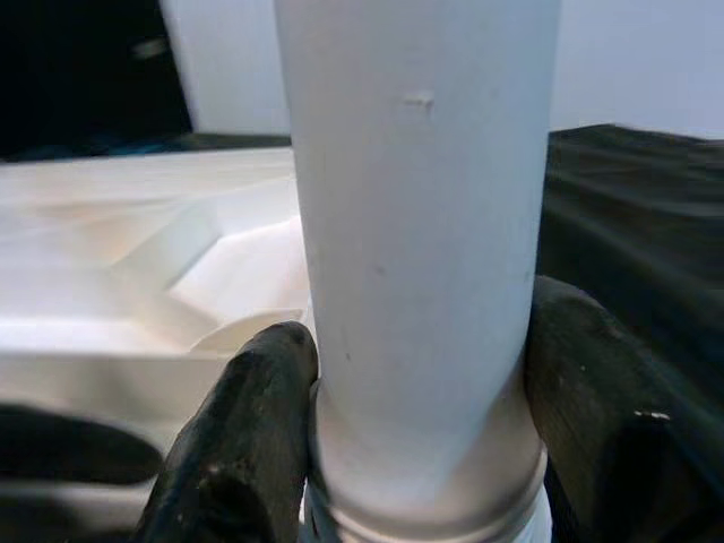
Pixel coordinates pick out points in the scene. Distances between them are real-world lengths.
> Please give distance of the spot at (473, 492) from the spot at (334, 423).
Around 25 mm, point to point.
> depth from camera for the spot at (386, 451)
Close to 71 mm.
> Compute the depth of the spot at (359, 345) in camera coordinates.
About 67 mm from the camera.
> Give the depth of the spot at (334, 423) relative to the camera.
About 75 mm.
